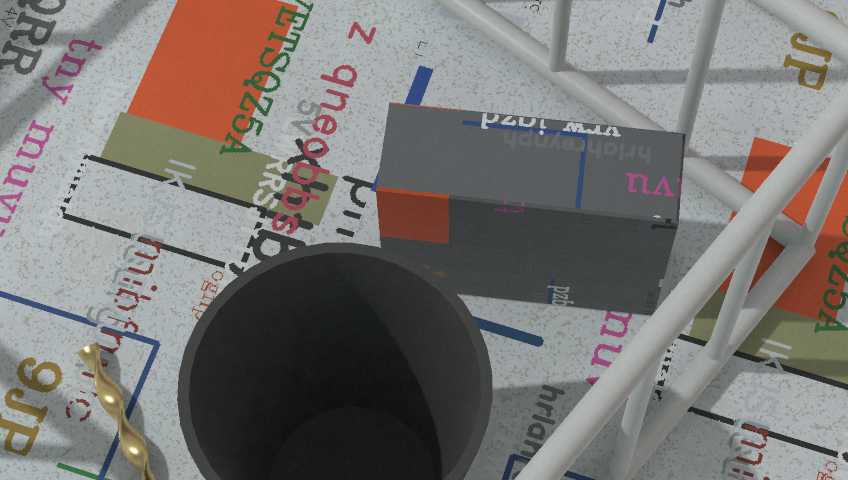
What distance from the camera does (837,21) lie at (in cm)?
47.6

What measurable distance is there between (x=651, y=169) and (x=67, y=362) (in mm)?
192

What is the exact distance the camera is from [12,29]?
0.62 meters

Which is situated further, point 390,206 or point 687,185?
point 687,185

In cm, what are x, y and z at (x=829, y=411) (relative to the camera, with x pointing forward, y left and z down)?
(56.0, -12.4, 5.2)

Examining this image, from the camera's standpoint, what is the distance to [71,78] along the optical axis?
612 mm

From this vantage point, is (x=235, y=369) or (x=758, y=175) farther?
(x=758, y=175)

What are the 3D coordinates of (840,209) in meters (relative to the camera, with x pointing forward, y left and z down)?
(0.588, -0.133, -0.010)

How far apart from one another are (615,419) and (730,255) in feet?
0.40

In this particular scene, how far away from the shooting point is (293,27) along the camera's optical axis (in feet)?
2.03

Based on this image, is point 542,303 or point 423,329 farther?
point 542,303

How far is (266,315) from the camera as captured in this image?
1.634ft

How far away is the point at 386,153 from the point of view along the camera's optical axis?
520 mm

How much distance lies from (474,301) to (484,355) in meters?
0.11

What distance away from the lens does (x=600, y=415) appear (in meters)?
0.43

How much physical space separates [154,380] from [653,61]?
195mm

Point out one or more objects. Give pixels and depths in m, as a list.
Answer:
- box [531, 205]: 0.513 m

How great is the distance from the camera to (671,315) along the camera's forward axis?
443mm
